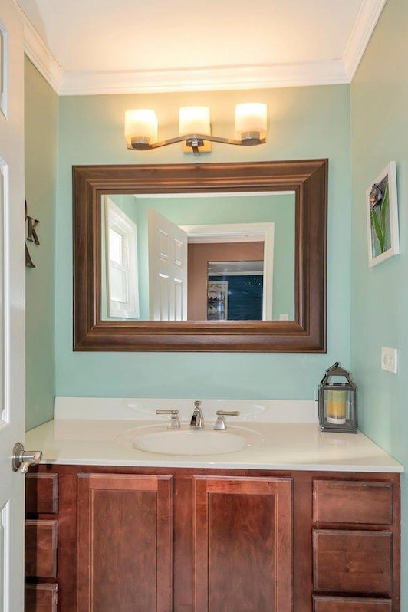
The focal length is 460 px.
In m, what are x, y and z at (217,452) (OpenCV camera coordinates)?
(0.06, 0.62, 1.92)

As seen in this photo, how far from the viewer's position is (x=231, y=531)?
5.04ft

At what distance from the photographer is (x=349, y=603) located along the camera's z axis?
58.2 inches

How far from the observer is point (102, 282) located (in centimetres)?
224

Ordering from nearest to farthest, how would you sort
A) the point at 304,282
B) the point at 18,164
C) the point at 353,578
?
the point at 18,164 → the point at 353,578 → the point at 304,282

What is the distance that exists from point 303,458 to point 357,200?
114 cm

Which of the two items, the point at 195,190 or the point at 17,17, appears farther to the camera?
the point at 195,190

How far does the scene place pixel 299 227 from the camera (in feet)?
7.10

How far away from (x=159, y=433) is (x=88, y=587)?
0.61 metres

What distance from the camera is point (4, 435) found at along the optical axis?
41.0 inches

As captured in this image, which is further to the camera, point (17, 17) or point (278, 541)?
point (278, 541)

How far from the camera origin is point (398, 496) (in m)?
1.49

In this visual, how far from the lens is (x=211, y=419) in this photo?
2.14 metres

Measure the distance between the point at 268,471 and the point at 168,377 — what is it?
0.80 metres

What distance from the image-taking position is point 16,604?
109 centimetres

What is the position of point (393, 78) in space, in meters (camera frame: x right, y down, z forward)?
(0.64, -0.77, 1.59)

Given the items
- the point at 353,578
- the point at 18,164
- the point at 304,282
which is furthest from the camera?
the point at 304,282

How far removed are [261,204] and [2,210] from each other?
54.0 inches

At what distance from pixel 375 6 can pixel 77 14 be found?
1.13 metres

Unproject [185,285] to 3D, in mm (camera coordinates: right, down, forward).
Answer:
(-85, -95, 2195)

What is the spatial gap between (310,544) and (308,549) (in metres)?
0.02

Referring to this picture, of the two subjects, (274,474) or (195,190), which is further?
(195,190)

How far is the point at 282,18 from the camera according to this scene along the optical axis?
72.9 inches
